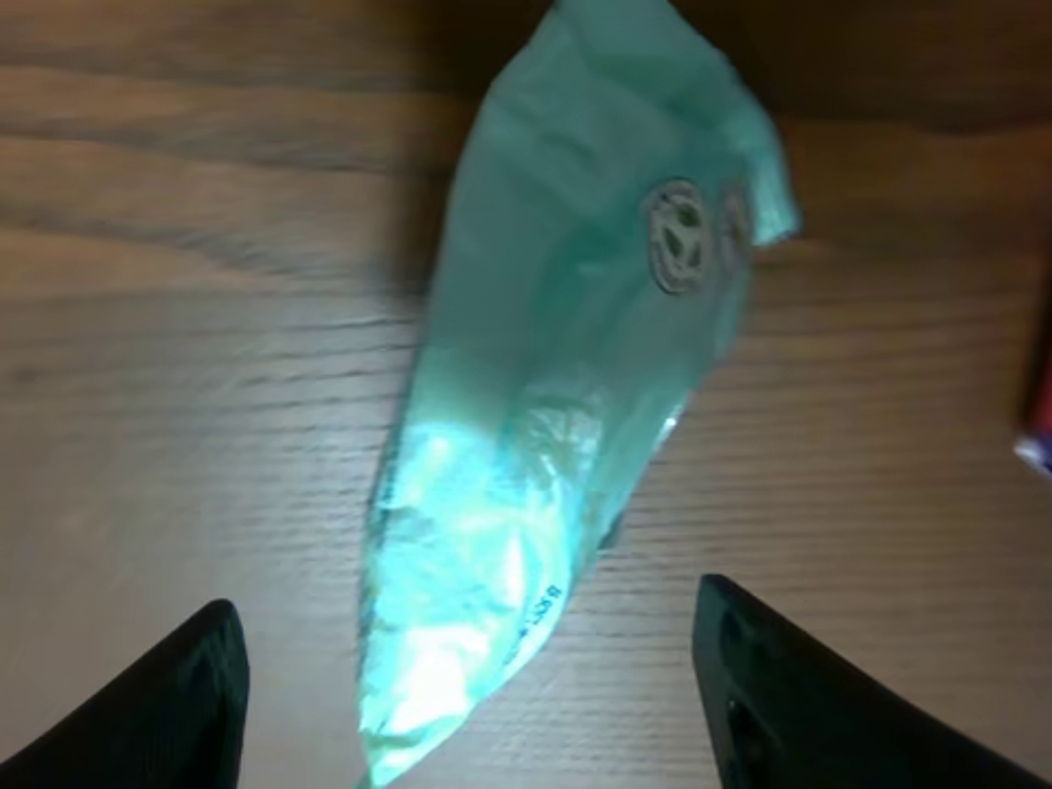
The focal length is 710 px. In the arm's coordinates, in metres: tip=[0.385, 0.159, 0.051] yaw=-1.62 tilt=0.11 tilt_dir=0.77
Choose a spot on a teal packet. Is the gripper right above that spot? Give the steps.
Teal packet: pixel (619, 193)
Spot straight below the gripper: (456, 589)
Offset right in the image ~ 0.020 m
Offset up in the image ~ 0.058 m
Image right, in the arm's axes = (cos(yaw), sin(yaw)) = (cos(-1.62), sin(-1.62)) = (-0.049, -0.999)
Image up, in the arm's axes = (-sin(yaw), cos(yaw)) = (0.999, -0.049)
Move = offset right * image right + offset up * image up = 0.020 * (-0.049, -0.999) + 0.058 * (0.999, -0.049) = (0.057, -0.023) m
Goal = tip + move = (0.385, 0.159) + (0.057, -0.023) = (0.442, 0.136) m
Length of the move = sqrt(0.057**2 + (-0.023)**2) = 0.061 m
Lined up (within 0.02 m)? 0.061 >= 0.02, so no
